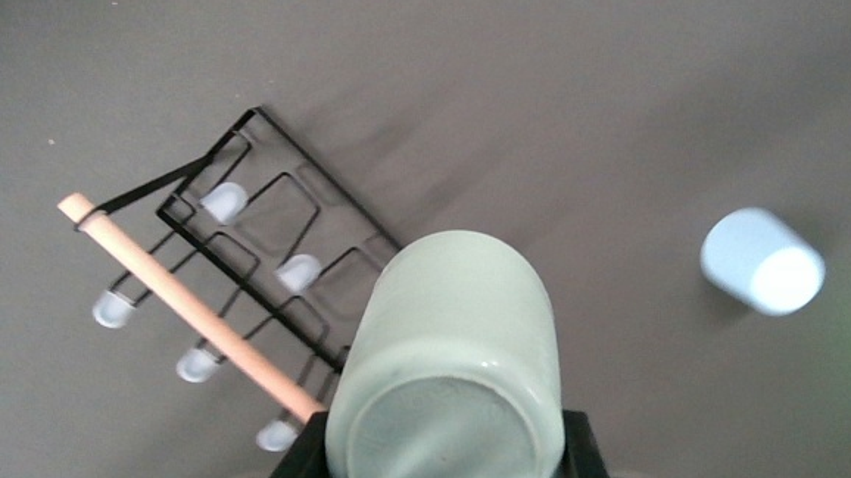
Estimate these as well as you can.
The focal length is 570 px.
Ranking the pale green cup seen at x=448, y=390 and the light blue cup seen at x=763, y=264 by depth, the farther comes out as the light blue cup.
The range from the camera to the black cup holder seen at x=243, y=281 is 51.5 centimetres.
The physical width of the light blue cup seen at x=763, y=264 comes out to 10.4 centimetres.
